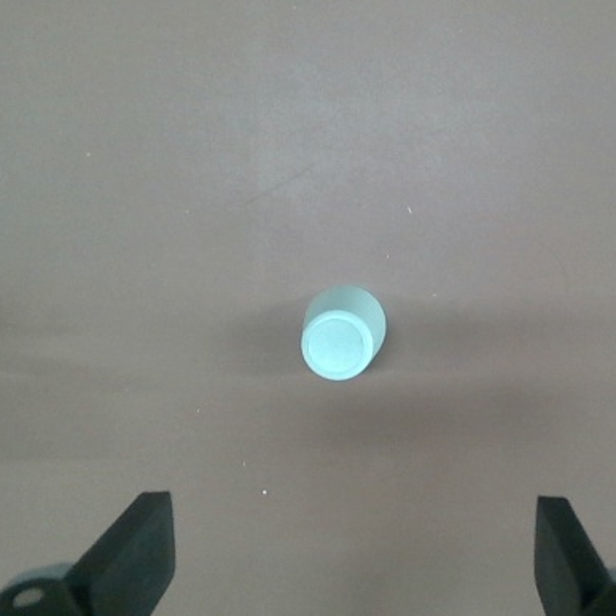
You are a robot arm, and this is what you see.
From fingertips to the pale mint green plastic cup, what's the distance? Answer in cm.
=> about 32.0 centimetres
